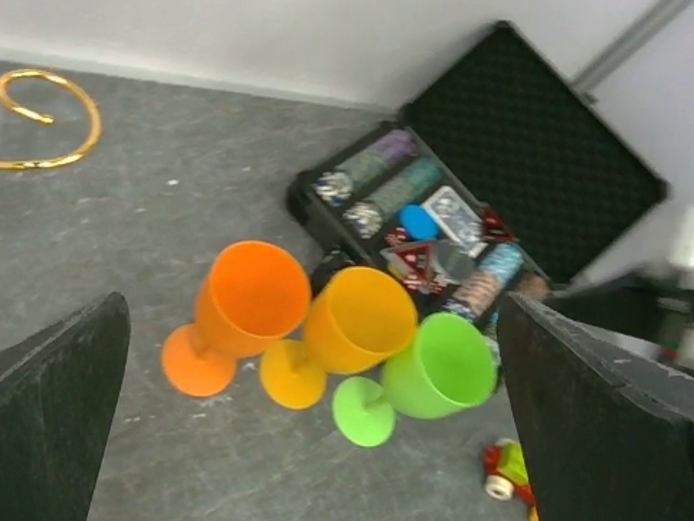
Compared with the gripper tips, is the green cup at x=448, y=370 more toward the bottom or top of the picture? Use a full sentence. The green cup at x=448, y=370 is closer to the bottom edge than the gripper tips.
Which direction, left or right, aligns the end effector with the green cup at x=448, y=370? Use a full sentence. The green cup at x=448, y=370 lies to the gripper's right.
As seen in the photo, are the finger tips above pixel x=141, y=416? Yes.
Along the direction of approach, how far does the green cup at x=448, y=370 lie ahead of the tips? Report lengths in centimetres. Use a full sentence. The axial distance from the jaws to the green cup at x=448, y=370 is 18.3 centimetres.
